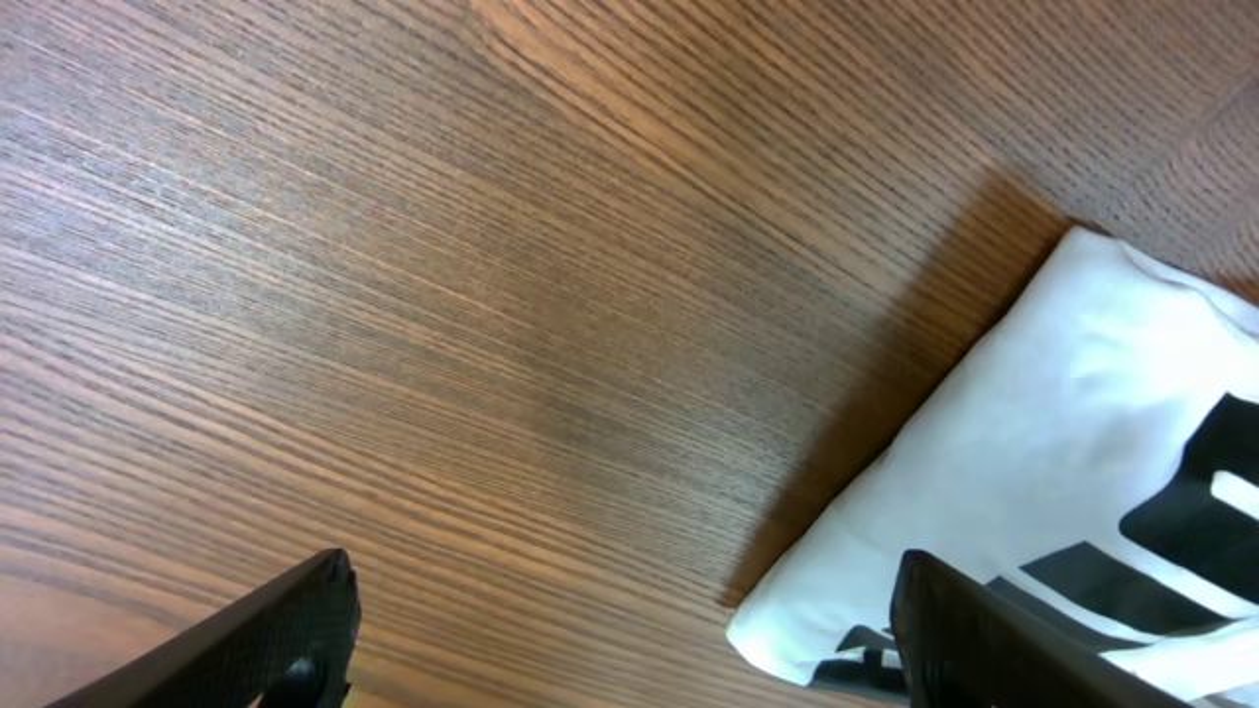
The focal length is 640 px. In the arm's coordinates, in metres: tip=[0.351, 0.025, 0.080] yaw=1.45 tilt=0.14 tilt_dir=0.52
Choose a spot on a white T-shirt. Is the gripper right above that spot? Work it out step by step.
White T-shirt: pixel (1065, 472)
Spot straight below the gripper: (602, 295)
Offset right in the image: about 0.134 m
Offset up in the image: about -0.047 m
Image right, in the arm's axes = (cos(yaw), sin(yaw)) = (cos(1.45), sin(1.45)) = (0.121, 0.993)
Image up, in the arm's axes = (-sin(yaw), cos(yaw)) = (-0.993, 0.121)
Move = offset right * image right + offset up * image up = 0.134 * (0.121, 0.993) + (-0.047) * (-0.993, 0.121) = (0.063, 0.127) m
New position = tip + move = (0.351, 0.025) + (0.063, 0.127) = (0.414, 0.152) m
Length of the move = sqrt(0.063^2 + 0.127^2) = 0.142 m
Lined up (within 0.02 m)? 0.142 >= 0.02, so no
